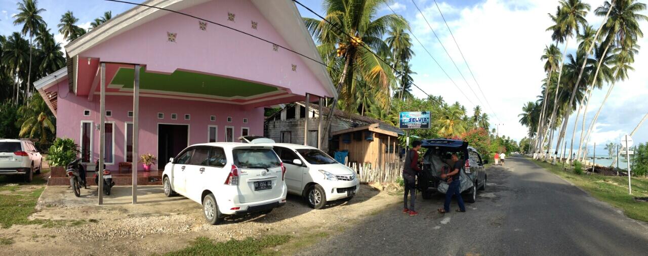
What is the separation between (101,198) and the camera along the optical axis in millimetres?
7570

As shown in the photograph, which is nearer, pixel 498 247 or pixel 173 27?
pixel 498 247

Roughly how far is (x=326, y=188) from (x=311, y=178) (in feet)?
1.73

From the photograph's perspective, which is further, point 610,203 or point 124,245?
point 610,203

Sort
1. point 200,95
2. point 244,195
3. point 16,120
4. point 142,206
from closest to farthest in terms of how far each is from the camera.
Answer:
1. point 244,195
2. point 142,206
3. point 200,95
4. point 16,120

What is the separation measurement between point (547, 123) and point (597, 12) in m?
43.3

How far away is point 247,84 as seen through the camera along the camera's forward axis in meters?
11.7

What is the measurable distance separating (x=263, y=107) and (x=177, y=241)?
11.5m

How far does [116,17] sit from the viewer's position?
7500mm

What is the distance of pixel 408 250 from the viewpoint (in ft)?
17.0

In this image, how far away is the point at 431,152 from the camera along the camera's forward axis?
9.51 m

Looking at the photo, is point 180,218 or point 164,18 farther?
point 164,18

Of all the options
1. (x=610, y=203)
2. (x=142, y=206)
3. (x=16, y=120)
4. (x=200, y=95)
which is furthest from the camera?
(x=16, y=120)

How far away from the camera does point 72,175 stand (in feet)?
26.9

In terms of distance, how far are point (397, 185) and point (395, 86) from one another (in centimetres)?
460

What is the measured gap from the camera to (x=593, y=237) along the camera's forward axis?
6027 millimetres

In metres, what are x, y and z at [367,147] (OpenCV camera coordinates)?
(2.49, 1.14, 18.58)

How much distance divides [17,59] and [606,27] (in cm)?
6640

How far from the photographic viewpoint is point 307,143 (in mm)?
12445

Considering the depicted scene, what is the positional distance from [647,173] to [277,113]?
3382cm

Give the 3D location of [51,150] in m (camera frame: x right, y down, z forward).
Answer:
(-8.34, 0.69, 9.98)

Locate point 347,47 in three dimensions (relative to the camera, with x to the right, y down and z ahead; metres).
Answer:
(1.09, -3.73, 15.16)

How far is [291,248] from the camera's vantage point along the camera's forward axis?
5309mm
